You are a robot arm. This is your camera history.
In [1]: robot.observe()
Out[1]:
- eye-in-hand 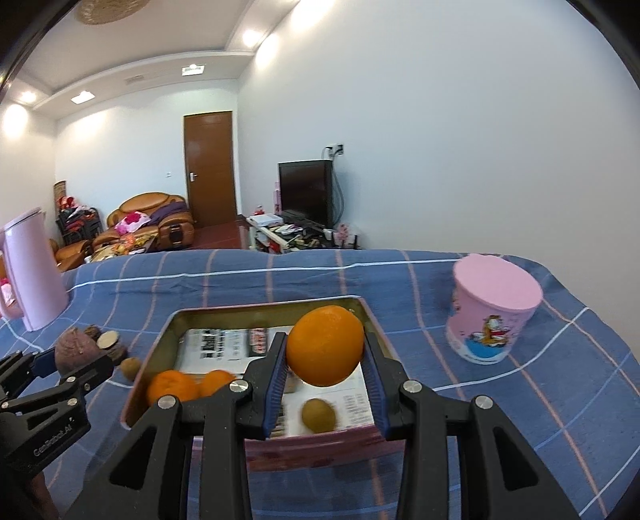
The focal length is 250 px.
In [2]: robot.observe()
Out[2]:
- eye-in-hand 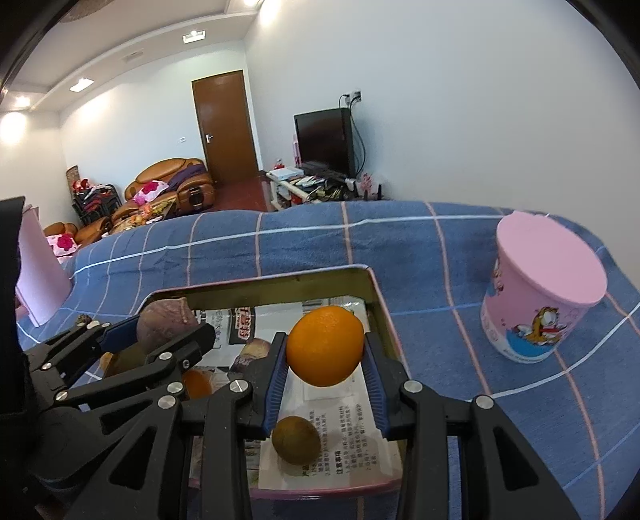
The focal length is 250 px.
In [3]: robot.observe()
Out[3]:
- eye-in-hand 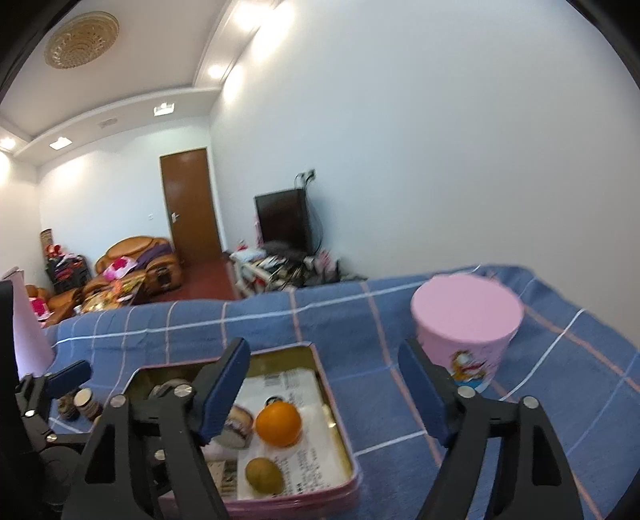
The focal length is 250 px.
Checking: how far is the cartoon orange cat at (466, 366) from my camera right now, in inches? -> 6.3
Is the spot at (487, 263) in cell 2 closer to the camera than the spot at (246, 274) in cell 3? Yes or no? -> yes
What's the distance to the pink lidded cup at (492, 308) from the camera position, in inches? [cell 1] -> 6.9
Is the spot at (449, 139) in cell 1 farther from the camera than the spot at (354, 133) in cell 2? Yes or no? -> no
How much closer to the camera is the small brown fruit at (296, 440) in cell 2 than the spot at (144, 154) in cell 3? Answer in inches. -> 113.7
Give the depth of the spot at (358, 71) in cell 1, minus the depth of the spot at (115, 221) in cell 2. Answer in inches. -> -47.5
